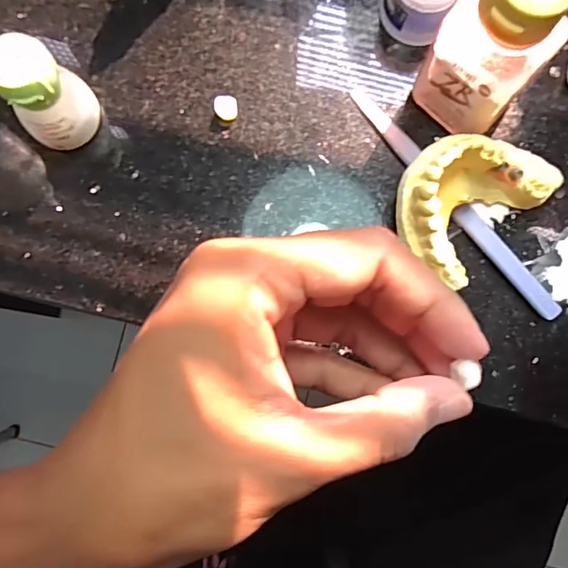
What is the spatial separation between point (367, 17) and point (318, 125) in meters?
0.060

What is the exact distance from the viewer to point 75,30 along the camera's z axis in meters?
0.239

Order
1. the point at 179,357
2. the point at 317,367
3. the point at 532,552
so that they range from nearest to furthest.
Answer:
the point at 179,357 < the point at 317,367 < the point at 532,552

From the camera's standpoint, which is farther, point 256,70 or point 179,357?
point 256,70

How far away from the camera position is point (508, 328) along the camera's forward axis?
0.215 metres

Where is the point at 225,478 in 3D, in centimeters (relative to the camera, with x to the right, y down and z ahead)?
(-1.4, 4.8, 11.3)

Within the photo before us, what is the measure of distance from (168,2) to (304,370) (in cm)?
19.5

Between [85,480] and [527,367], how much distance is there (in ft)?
0.624

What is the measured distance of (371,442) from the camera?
0.400 feet

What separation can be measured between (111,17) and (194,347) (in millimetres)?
199

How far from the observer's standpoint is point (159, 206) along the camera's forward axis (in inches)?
8.89

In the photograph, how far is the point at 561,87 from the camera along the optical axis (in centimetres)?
23.4

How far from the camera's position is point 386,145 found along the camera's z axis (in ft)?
0.749

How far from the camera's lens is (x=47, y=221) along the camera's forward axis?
8.79 inches

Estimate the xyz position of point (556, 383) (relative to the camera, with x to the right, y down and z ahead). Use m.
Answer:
(0.127, 0.047, 0.211)

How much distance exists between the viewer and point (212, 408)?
0.115 metres

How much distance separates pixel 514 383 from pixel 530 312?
3.4cm

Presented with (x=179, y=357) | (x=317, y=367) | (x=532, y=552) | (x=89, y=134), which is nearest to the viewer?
(x=179, y=357)

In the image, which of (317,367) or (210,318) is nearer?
(210,318)

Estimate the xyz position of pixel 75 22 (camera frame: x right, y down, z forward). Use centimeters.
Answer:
(-10.0, -12.5, 23.9)

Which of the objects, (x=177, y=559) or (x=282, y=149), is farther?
(x=282, y=149)

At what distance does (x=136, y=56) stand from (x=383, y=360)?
7.39 inches

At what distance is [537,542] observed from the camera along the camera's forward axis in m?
0.475
